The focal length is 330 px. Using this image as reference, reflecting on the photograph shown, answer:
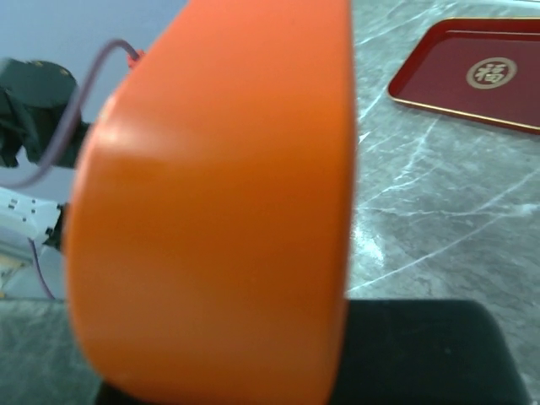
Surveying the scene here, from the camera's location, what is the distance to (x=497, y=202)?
36.7cm

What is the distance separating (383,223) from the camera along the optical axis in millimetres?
425

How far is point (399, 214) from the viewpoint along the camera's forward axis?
41.9 cm

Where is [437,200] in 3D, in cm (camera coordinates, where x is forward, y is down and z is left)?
(40.3, 0.0, -19.7)

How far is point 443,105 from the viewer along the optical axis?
1.501ft

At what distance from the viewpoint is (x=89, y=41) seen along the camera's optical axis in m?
0.723

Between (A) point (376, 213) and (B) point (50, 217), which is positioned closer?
(A) point (376, 213)

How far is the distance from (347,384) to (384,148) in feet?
1.582

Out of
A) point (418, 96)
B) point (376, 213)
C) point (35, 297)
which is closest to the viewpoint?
point (376, 213)

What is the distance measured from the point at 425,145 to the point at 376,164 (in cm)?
6.9

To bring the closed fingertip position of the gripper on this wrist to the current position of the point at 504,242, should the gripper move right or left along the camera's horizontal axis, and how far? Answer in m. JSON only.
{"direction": "right", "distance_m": 0.245}

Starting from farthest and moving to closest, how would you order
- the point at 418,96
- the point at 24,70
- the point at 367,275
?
the point at 418,96, the point at 367,275, the point at 24,70

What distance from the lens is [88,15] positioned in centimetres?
70.0

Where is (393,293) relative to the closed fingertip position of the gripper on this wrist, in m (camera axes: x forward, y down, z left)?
(0.229, 0.087, -0.139)

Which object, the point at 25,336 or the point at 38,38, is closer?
the point at 25,336

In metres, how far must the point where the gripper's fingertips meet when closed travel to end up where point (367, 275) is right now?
0.288

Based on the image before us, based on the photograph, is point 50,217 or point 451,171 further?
point 50,217

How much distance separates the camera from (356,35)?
2.088 ft

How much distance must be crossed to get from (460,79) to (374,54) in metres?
0.172

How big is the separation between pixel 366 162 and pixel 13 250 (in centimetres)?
89.2

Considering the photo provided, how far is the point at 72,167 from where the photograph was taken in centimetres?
37.5

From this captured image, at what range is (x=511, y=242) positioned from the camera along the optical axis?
342 millimetres

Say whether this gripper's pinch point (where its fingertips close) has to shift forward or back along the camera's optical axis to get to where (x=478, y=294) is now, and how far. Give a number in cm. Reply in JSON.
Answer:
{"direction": "forward", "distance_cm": 18.5}

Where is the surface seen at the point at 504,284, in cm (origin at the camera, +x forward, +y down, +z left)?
(32.7, 8.4, -22.8)

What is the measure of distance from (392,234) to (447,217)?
66mm

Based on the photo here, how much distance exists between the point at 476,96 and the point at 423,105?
2.59 inches

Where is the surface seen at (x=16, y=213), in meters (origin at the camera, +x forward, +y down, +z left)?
(0.518, 0.021, 0.411)
